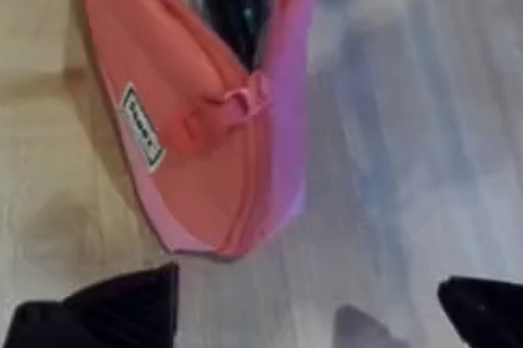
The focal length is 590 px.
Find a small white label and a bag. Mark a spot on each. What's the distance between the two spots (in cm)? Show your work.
Small white label: at (138, 118), depth ≈ 25.9 cm
Bag: at (212, 117), depth ≈ 21.8 cm
Difference in the image plane ≈ 3.1 cm
Depth difference = 25.9 - 21.8 = 4.1 cm
Distance = √(difference in the image plane² + depth difference²) = √(3.1² + 4.1²) = 5.1 cm
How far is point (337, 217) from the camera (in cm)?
30.1
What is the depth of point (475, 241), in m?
0.307
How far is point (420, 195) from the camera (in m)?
0.311
